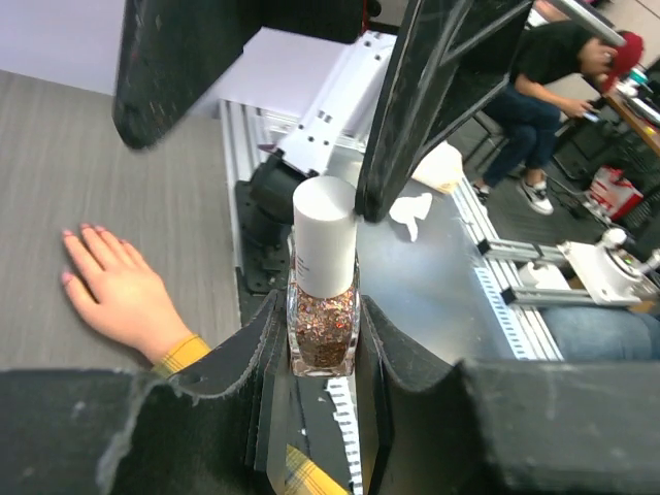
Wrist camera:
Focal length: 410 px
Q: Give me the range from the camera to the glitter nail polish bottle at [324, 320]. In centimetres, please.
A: approx. 10.7 centimetres
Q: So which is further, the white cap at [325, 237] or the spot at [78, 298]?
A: the spot at [78, 298]
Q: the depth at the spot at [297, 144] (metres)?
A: approx. 0.464 metres
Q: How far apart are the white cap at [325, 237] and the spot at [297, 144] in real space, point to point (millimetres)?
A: approx. 397 millimetres
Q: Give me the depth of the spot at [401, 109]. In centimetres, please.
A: approx. 8.3 centimetres
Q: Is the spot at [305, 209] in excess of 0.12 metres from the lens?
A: no
